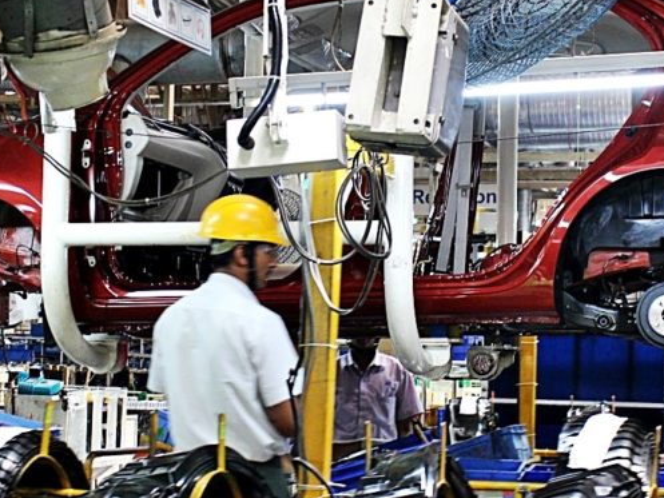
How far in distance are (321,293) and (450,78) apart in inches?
61.3

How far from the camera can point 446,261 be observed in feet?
20.3

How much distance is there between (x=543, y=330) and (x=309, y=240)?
5.54 ft

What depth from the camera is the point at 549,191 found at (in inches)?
583

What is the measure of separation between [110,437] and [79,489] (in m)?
7.57

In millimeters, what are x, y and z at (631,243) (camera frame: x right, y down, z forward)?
(1269, -22, 5671)

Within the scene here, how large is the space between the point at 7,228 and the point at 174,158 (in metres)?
1.38

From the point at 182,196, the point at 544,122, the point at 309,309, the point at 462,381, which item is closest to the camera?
the point at 309,309

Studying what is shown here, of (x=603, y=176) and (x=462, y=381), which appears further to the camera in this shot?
(x=462, y=381)

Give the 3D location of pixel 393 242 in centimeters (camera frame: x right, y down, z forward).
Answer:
(26, -3, 561)

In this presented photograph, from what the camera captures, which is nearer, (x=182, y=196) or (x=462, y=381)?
(x=182, y=196)

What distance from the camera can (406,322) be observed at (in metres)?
5.63

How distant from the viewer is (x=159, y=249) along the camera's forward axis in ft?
22.1

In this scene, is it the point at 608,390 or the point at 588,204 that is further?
the point at 608,390

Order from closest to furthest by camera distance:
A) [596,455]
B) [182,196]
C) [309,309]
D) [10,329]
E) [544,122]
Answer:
[596,455]
[309,309]
[182,196]
[544,122]
[10,329]

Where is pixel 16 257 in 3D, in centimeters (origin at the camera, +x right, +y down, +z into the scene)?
(-173, 5, 738)

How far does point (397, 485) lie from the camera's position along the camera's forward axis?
3.01m

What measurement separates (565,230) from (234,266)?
7.11 feet

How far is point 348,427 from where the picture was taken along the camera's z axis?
287 inches

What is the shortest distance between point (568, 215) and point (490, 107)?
208 centimetres

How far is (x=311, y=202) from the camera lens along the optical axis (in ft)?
18.0

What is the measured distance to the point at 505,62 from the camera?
4573 millimetres

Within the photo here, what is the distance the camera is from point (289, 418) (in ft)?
12.4
